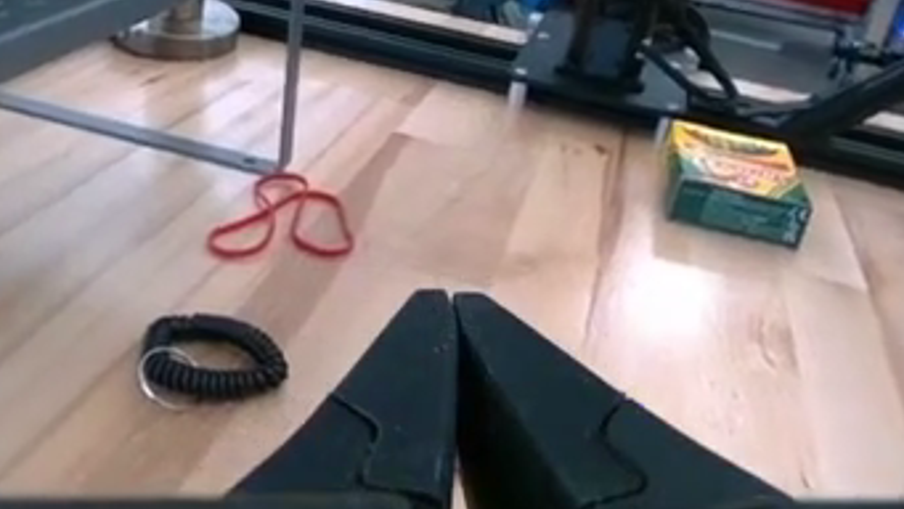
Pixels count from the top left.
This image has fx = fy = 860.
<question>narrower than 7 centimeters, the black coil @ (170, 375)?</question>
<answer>yep</answer>
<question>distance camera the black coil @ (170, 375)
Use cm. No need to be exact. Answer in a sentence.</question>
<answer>Seen from the camera, the black coil @ (170, 375) lies at a depth of 30 centimeters.</answer>
